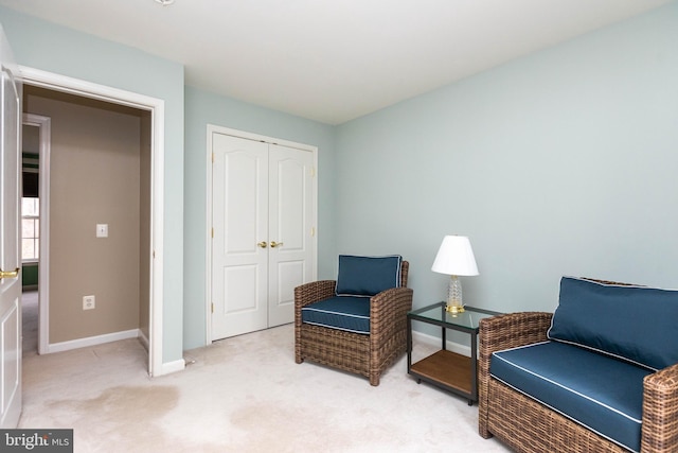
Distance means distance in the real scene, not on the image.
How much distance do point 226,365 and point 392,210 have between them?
2.11 meters

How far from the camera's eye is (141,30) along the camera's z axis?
2.23 metres

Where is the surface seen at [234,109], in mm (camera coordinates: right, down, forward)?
(-1042, -1163, 3428)

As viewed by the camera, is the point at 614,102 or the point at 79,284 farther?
the point at 79,284

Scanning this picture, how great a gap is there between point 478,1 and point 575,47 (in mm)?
889

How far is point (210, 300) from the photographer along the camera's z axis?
3297mm

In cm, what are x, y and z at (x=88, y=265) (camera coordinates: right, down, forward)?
(-237, 37, 325)

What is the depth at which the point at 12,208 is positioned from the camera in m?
1.75

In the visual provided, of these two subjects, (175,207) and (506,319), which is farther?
(175,207)

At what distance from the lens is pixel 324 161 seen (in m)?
4.21

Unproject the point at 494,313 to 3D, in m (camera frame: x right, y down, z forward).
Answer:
(1.07, 0.60, 2.36)

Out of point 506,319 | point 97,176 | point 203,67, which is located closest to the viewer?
point 506,319

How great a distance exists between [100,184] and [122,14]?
181cm

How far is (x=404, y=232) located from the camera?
3.46 metres

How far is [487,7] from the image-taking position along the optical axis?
6.48ft

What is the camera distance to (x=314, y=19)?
2109 millimetres

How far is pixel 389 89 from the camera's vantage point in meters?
3.17

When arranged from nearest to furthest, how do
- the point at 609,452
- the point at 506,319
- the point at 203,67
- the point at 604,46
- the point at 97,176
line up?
the point at 609,452 < the point at 506,319 < the point at 604,46 < the point at 203,67 < the point at 97,176

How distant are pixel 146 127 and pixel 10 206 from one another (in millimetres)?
1755

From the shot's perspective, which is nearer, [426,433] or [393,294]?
[426,433]

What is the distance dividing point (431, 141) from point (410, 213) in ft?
2.33

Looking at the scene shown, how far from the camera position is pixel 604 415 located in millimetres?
1286

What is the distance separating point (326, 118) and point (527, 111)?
216 centimetres
